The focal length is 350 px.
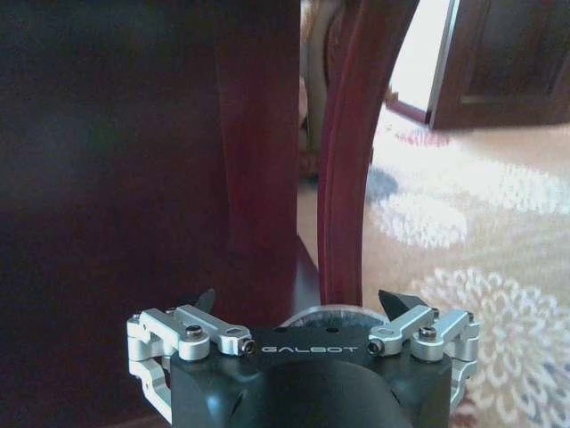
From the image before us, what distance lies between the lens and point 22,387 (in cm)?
62.1

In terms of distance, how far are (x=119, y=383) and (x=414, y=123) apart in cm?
203.4

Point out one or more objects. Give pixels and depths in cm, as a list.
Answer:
- carved table leg (349, 178): 51.9 cm

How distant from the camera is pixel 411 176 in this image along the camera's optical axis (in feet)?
4.92

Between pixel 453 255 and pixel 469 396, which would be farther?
pixel 453 255

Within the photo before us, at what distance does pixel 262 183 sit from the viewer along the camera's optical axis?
2.960 feet

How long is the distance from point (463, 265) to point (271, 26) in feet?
2.70

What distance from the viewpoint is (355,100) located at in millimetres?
452

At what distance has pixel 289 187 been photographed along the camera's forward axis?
93.0 cm

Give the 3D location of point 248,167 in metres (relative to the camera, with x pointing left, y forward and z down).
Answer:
(0.081, 0.872, -0.123)

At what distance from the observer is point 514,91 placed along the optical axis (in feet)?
6.25

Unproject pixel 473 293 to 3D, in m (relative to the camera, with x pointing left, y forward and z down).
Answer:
(-0.508, 0.913, 0.204)

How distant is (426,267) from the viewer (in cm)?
100.2

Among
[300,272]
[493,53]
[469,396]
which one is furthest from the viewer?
[493,53]

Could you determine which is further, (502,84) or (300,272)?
(502,84)

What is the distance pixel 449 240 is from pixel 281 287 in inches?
24.08

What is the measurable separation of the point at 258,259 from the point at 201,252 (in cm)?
15.3

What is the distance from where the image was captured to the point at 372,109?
466 mm
